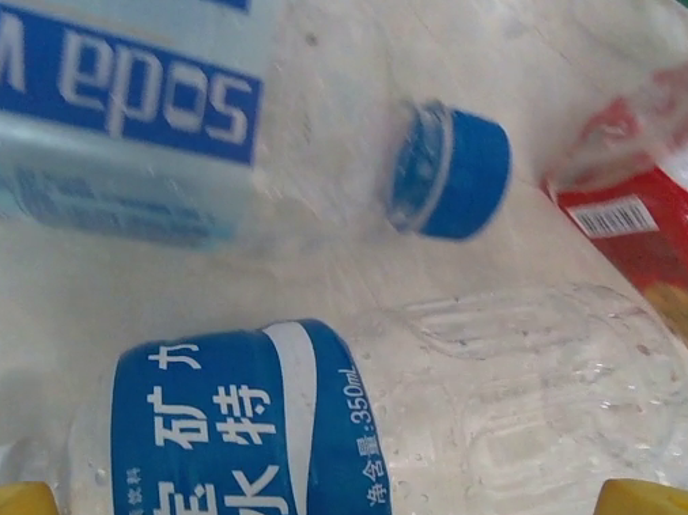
Would a block dropped immediately to the image-left of the blue cap at pixel [475, 177] crowd the space between the blue cap at pixel [475, 177] and the red-labelled bottle at pixel [681, 241]? Return JSON.

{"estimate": "no"}

Reading the image from left to right, which do you come to first, the blue wrap label at pixel [253, 477] or the red-labelled bottle at pixel [681, 241]? Return JSON.

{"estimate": "the blue wrap label"}

To crop the blue cap at pixel [475, 177] out of the photo while keeping the blue wrap label at pixel [253, 477], which edge should you trim from: bottom or top? Return JSON.

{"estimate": "top"}

Laying a cloth over one half of the frame, left or right, which half leaves the blue cap at pixel [475, 177] covered? Return JSON.

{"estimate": "right"}

